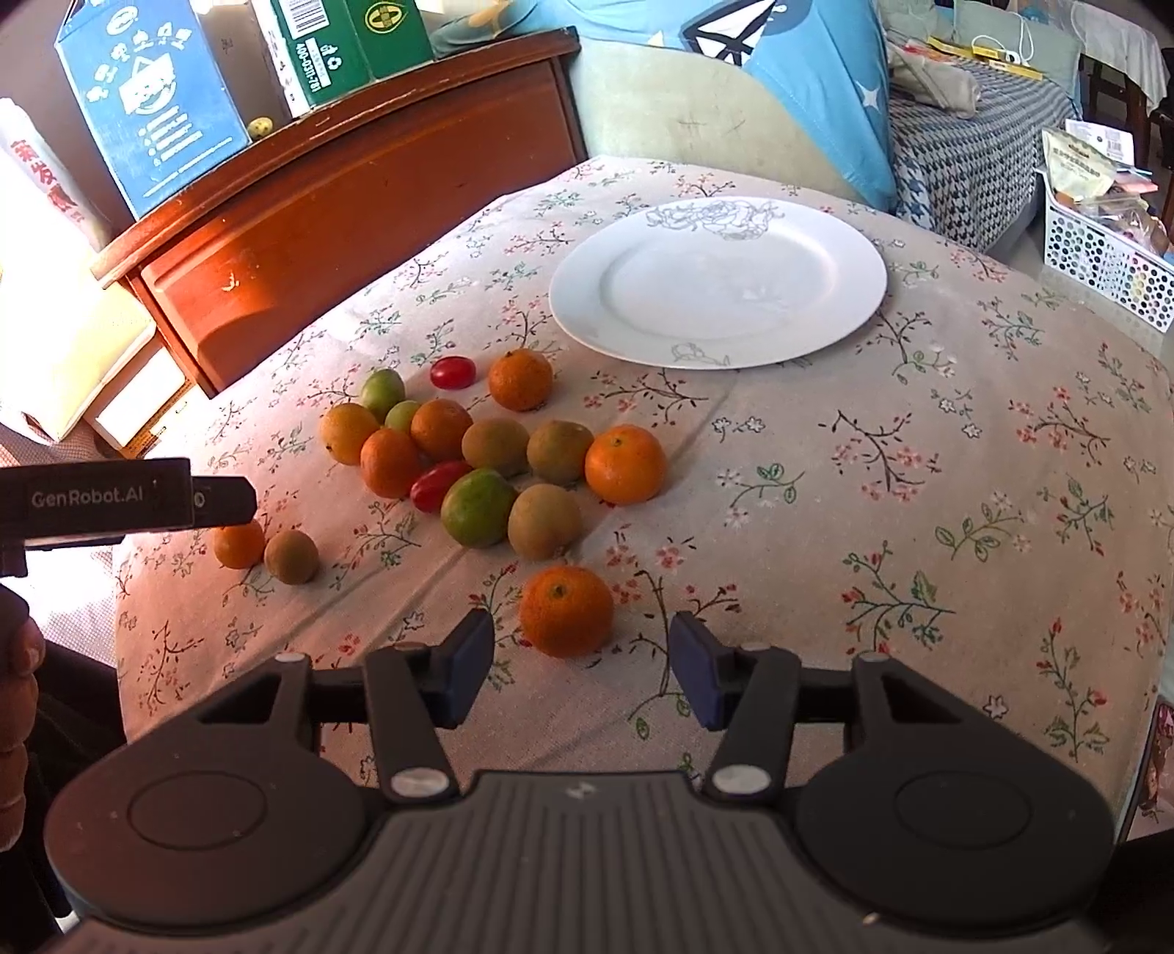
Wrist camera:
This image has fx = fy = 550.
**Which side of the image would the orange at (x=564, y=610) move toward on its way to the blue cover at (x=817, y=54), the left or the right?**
right

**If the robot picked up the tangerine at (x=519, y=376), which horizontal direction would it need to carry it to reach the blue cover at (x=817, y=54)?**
right

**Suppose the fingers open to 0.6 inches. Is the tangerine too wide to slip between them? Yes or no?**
yes

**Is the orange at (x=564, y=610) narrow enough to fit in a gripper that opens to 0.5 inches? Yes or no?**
no

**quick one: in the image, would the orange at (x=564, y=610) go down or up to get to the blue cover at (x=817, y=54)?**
up

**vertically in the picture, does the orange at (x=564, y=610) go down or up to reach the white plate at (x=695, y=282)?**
up

